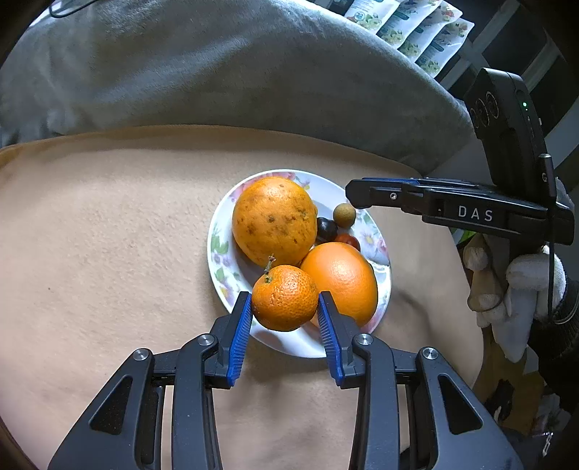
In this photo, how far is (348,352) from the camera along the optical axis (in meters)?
0.07

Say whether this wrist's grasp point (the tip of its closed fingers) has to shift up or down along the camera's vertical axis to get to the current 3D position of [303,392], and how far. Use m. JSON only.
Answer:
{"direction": "down", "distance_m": 0.092}

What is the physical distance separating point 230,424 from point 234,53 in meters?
0.32

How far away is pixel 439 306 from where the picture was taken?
0.26 metres

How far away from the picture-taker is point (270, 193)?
6.09 inches

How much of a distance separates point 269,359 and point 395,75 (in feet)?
1.13

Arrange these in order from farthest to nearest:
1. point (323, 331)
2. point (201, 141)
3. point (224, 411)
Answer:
1. point (201, 141)
2. point (224, 411)
3. point (323, 331)

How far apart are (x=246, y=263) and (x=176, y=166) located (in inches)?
5.30

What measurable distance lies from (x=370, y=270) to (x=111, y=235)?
0.22m

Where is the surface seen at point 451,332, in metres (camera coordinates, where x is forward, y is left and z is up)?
(0.249, -0.250, -0.139)

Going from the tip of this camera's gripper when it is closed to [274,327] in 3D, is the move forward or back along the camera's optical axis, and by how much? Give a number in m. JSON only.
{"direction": "back", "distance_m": 0.026}

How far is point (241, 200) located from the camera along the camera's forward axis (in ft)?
0.52

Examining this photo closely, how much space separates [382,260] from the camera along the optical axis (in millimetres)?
217

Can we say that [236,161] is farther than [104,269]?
Yes

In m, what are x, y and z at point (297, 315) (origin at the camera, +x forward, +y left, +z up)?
(0.102, -0.006, -0.035)

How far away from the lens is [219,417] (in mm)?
125

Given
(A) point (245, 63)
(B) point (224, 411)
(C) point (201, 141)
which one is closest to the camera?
(B) point (224, 411)

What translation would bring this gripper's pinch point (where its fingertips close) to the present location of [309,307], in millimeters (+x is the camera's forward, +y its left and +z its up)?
(-25, -12, 2)

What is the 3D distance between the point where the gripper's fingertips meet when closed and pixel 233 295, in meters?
0.04

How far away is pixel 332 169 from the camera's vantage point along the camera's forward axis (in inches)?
11.57

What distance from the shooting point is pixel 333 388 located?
16.4 centimetres

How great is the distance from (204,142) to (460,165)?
1.755 ft

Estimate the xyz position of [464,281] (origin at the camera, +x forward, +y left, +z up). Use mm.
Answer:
(318, -337, -78)

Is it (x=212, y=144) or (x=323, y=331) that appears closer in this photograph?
(x=323, y=331)

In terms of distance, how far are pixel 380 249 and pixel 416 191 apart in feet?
0.36

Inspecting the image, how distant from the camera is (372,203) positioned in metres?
0.15

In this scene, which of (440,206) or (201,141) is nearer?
(440,206)
